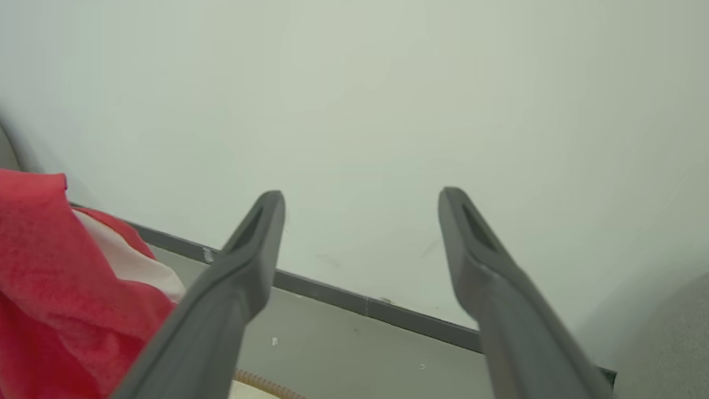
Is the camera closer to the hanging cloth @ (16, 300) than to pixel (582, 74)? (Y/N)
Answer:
Y
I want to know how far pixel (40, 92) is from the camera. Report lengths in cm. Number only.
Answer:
74.1
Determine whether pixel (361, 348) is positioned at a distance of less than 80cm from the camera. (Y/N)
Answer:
Y
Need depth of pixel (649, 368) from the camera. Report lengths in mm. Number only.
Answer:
394
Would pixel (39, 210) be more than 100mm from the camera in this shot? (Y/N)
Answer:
Y
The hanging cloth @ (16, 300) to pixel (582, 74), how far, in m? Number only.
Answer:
0.475
